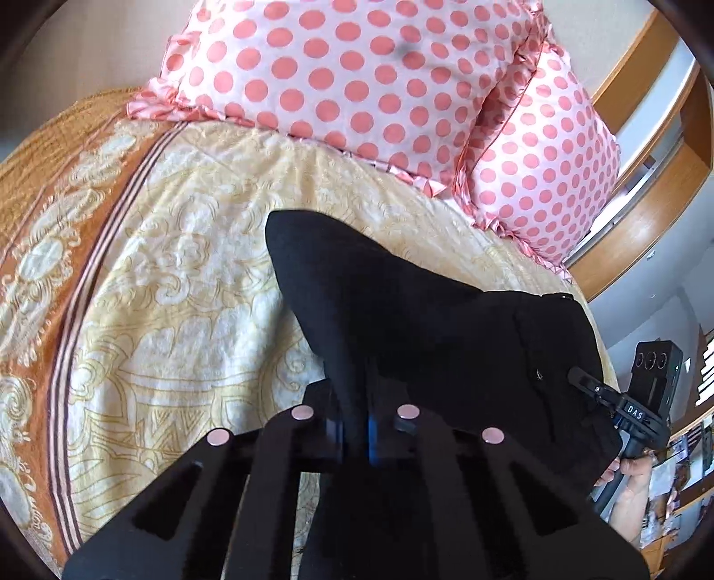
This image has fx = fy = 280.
How far away from the viewer does the bed at (179,286) sit? (in cm) No need to be exact. Tell me briefly.
The bed at (179,286) lies at roughly 13cm from the camera.

Pixel (451,294) vs pixel (220,266), which is nearer the lens? Answer in a sentence.
Comparing pixel (451,294) and pixel (220,266), the smaller distance from the camera belongs to pixel (220,266).

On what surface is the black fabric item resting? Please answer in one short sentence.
It is resting on a bed covered with a cream and gold patterned spread.

How far from the camera would you say pixel (442,365) is? (in cm) No need to be exact. Answer in a sentence.
Seen from the camera, pixel (442,365) lies at a depth of 17cm.

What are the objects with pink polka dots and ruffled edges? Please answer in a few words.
Two pillows

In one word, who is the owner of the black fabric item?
Unknown

From the camera's point of view, is pixel (522,209) or pixel (256,437) farther away? Answer in a sentence.
Between pixel (256,437) and pixel (522,209), the greater distance from the camera belongs to pixel (522,209).

